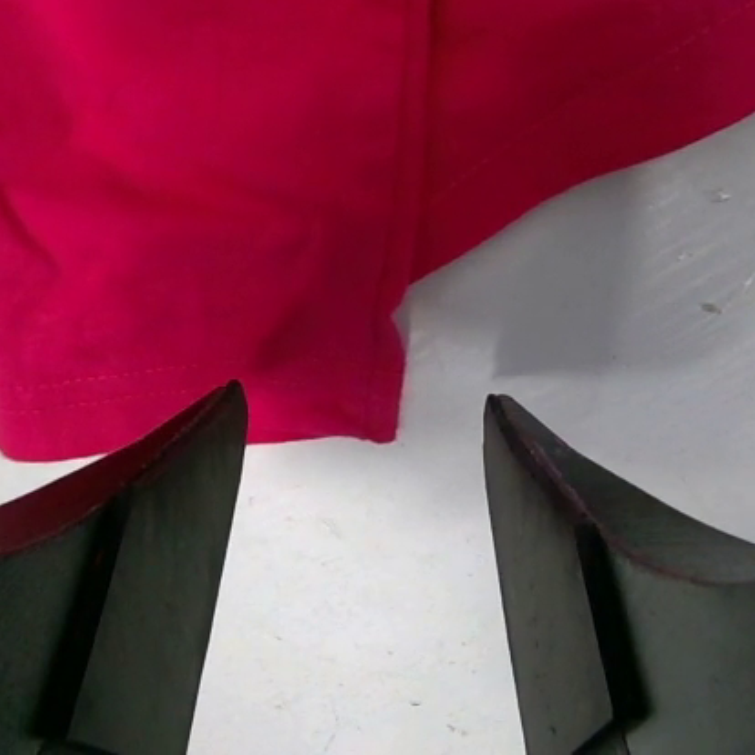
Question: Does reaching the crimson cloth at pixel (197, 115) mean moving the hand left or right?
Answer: I'd say left.

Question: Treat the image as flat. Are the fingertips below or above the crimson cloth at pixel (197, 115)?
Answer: The fingertips appear below the crimson cloth at pixel (197, 115) in the image.

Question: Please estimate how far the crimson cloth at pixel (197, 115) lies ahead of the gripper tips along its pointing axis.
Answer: Roughly 0.027 metres.

